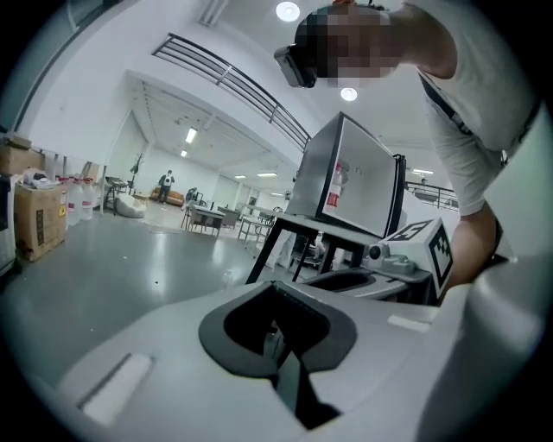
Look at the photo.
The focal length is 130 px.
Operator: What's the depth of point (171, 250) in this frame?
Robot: Roughly 1300 mm.
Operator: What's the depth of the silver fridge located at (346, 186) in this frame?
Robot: Roughly 676 mm.
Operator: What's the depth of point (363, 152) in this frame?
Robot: Roughly 567 mm.
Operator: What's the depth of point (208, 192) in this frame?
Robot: Roughly 6640 mm.
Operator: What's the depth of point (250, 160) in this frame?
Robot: Roughly 4735 mm.
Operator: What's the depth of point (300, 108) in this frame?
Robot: Roughly 3655 mm.
